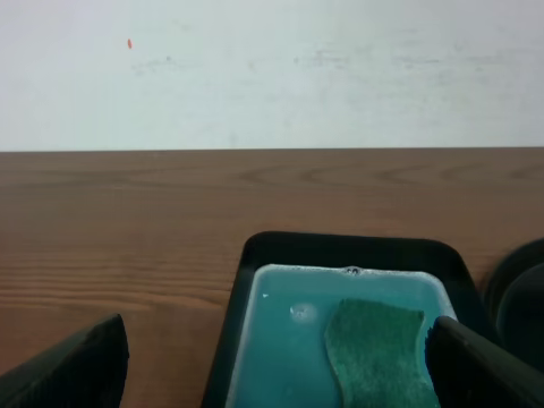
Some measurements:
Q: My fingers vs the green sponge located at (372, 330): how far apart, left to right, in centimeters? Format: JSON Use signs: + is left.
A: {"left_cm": -6.7}
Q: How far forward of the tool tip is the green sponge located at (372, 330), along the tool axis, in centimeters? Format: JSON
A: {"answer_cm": 12.3}
